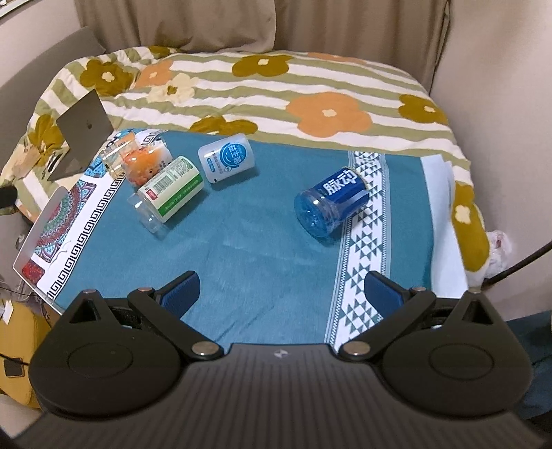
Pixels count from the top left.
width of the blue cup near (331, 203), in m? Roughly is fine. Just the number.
0.06
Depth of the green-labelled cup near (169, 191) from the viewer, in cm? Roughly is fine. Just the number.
32
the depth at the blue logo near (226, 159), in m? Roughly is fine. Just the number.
0.36
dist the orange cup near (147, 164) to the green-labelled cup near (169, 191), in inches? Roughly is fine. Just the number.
4
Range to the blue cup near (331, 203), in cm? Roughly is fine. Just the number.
30
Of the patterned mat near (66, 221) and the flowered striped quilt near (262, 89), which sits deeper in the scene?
flowered striped quilt
